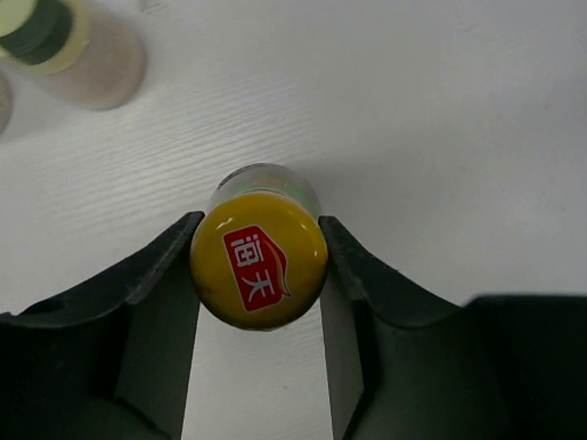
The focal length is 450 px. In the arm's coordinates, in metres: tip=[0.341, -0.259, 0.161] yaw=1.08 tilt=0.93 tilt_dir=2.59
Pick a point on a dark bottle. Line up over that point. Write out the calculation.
Dark bottle: at (259, 261)
Going straight down, the gripper lands at: (261, 225)
Error right in the image ≈ -0.002 m
Error up in the image ≈ -0.005 m
Image right, in the arm's axes = (cos(yaw), sin(yaw)) = (cos(1.08), sin(1.08)) = (0.471, 0.882)
Image up, in the arm's axes = (-sin(yaw), cos(yaw)) = (-0.882, 0.471)
Move = error right × image right + error up × image up = -0.002 × (0.471, 0.882) + (-0.005) × (-0.882, 0.471) = (0.003, -0.004) m
New position = tip + move = (0.341, -0.259) + (0.003, -0.004) = (0.344, -0.263) m
Length of the move = √(0.003² + (-0.004)²) = 0.005 m
Lined up before the move (within 0.02 m)? 0.005 < 0.02, so yes
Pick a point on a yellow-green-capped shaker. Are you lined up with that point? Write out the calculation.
Yellow-green-capped shaker: at (31, 15)
Going straight down, the gripper lands at: (261, 225)
Error right in the image ≈ -0.094 m
Error up in the image ≈ 0.084 m
Image right, in the arm's axes = (cos(yaw), sin(yaw)) = (cos(1.08), sin(1.08)) = (0.471, 0.882)
Image up, in the arm's axes = (-sin(yaw), cos(yaw)) = (-0.882, 0.471)
Move = error right × image right + error up × image up = -0.094 × (0.471, 0.882) + 0.084 × (-0.882, 0.471) = (-0.118, -0.043) m
New position = tip + move = (0.341, -0.259) + (-0.118, -0.043) = (0.223, -0.302) m
Length of the move = √((-0.118)² + (-0.043)²) = 0.126 m
Lined up (within 0.02 m)? 0.126 ≥ 0.02, so no
